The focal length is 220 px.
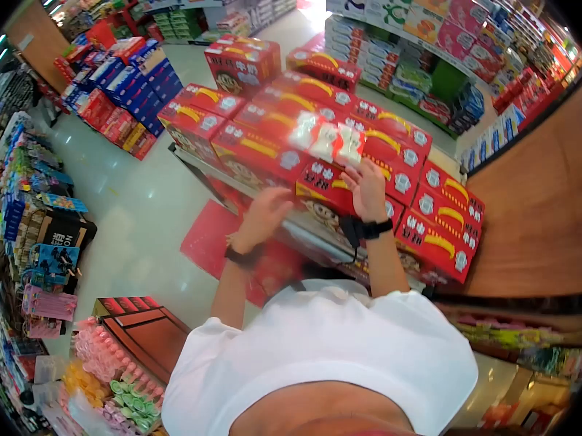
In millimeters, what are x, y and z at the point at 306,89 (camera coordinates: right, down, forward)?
(50, -406, 620)

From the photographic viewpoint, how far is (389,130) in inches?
22.81

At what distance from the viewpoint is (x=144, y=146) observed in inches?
66.58

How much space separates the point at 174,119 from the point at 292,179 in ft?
1.449

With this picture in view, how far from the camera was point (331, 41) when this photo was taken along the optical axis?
1557 millimetres

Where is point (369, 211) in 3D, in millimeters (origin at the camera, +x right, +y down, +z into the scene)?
(151, -13, 413)

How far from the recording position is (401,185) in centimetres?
53.6

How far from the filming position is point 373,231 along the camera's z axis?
40.6cm

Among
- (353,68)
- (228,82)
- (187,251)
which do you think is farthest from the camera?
(187,251)

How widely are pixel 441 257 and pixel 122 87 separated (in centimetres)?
207.7

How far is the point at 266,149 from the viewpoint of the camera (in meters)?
0.568

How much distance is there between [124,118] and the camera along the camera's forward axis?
1.304 metres

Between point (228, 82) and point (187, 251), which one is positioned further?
point (187, 251)

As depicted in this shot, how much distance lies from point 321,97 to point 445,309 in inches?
36.43

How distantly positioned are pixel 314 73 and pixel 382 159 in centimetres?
40.7

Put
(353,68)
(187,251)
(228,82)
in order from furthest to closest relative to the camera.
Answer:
(187,251), (228,82), (353,68)

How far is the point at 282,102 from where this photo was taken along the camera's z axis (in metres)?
0.607

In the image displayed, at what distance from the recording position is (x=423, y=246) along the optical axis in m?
0.499

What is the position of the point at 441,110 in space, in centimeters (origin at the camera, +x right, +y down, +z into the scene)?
(139.7, -99.1, 154.6)

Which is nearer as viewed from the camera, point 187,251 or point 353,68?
point 353,68

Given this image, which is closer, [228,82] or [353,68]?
[353,68]

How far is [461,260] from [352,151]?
43.1 cm

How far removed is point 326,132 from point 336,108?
5.40 inches
